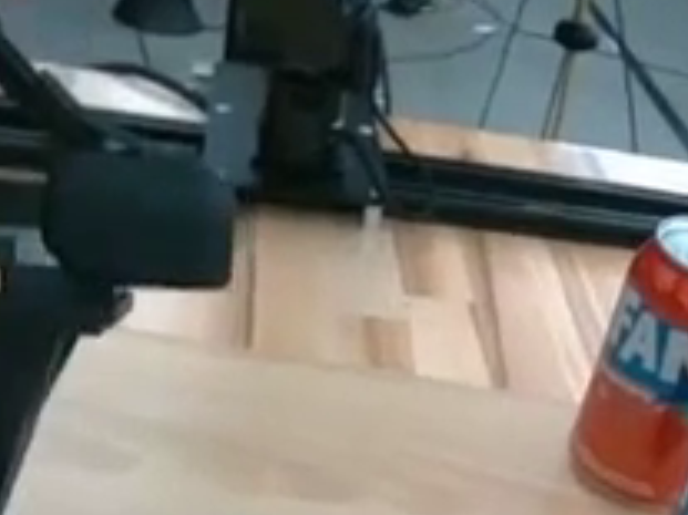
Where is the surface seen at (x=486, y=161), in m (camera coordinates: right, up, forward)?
(0.115, 0.074, 0.857)

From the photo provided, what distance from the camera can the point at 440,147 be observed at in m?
0.866

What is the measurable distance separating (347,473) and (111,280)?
244 millimetres

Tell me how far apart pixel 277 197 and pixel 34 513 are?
36.7 centimetres

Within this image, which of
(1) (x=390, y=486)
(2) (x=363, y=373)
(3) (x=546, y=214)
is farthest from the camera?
(3) (x=546, y=214)

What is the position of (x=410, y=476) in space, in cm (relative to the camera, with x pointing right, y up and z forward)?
(3.0, -9.6, 46.7)

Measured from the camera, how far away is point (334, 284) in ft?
2.241

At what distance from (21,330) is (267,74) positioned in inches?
20.28

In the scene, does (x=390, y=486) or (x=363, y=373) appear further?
(x=363, y=373)

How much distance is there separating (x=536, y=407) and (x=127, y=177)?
327 mm

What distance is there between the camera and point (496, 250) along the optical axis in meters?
0.758

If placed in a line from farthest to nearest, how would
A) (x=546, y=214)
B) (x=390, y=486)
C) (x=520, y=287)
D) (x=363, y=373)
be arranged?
(x=546, y=214) → (x=520, y=287) → (x=363, y=373) → (x=390, y=486)

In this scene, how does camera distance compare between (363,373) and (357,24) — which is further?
(357,24)

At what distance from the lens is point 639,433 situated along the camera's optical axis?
1.483ft

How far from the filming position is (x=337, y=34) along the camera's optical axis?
69.3cm

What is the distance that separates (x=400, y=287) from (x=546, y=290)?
10.3cm

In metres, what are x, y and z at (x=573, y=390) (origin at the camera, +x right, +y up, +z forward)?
(0.136, -0.078, 0.622)

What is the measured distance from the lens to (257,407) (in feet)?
1.620

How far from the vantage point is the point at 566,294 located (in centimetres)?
71.9

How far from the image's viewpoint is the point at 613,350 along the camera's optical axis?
45.4 centimetres

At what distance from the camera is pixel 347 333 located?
63.8cm

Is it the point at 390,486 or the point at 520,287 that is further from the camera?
the point at 520,287

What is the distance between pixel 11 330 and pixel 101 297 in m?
0.021
